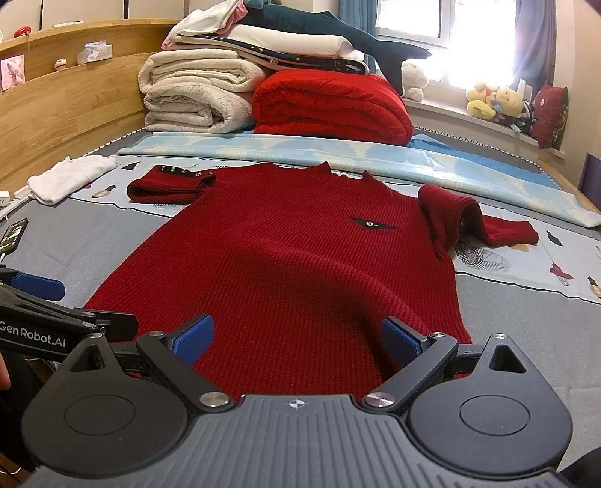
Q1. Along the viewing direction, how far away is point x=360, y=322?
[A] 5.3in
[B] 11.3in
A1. B

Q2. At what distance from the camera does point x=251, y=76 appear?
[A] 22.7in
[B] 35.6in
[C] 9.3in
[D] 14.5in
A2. B

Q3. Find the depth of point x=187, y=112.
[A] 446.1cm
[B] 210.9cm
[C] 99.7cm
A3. C

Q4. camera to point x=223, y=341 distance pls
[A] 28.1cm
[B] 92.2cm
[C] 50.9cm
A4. A

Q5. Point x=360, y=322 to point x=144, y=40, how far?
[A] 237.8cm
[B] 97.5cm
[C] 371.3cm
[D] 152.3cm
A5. D

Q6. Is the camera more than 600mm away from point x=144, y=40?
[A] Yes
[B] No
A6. A

